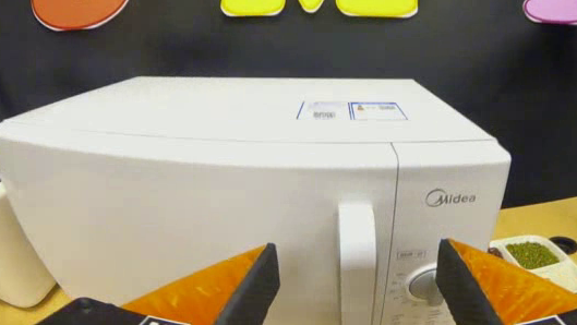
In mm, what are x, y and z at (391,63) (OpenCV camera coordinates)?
(167, -184, 534)

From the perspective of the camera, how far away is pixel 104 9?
0.529 meters

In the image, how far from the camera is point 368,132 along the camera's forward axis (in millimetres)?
224

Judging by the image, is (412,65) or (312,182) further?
(412,65)

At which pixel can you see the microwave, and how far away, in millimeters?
(249, 207), 204 millimeters

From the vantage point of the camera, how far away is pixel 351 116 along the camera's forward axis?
0.264 metres

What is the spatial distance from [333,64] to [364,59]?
0.177 feet

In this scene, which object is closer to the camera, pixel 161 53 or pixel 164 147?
pixel 164 147

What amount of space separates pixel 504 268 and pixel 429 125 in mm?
148

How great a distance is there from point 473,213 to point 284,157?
12.1 cm

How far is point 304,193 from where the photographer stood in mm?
196

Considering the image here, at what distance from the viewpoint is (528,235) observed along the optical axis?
0.423 meters

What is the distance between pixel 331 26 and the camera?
52.6cm

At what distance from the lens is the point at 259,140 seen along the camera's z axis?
212mm

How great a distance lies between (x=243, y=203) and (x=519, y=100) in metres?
0.568

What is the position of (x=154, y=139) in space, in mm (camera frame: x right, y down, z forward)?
(-86, -13, 213)

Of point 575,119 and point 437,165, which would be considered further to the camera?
point 575,119

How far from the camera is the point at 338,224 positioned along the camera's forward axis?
0.192 m
